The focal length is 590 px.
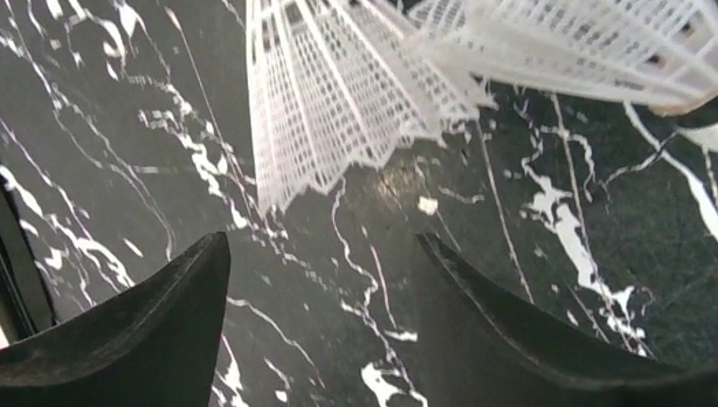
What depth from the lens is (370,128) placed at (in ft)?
0.401

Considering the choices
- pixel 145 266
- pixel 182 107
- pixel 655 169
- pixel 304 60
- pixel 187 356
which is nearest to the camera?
pixel 187 356

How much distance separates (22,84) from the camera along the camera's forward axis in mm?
231

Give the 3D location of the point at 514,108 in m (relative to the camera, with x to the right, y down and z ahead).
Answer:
(0.041, -0.025, 0.160)

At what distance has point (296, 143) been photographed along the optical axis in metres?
0.129

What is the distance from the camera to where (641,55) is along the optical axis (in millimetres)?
107

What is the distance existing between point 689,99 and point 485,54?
1.69 inches

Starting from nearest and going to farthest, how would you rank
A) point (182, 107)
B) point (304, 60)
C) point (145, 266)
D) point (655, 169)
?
point (304, 60)
point (655, 169)
point (182, 107)
point (145, 266)

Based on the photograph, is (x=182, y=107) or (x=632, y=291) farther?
(x=182, y=107)

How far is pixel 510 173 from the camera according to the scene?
17.1 cm

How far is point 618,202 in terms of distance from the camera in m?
0.163

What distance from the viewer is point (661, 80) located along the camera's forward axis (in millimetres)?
112

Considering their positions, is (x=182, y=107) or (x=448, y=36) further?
(x=182, y=107)

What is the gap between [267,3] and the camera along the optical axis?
0.136m

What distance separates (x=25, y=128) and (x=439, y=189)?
0.181 meters

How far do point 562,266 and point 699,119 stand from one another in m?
0.071

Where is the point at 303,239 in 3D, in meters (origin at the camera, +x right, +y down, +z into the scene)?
(-0.020, 0.013, 0.216)

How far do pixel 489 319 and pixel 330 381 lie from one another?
17.4cm

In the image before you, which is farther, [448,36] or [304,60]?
[304,60]

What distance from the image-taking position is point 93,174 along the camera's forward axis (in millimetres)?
244

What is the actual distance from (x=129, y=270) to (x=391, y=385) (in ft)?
0.425

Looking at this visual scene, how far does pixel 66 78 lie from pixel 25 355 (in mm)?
175

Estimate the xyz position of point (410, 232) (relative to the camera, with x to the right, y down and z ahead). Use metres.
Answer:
(0.016, 0.009, 0.196)
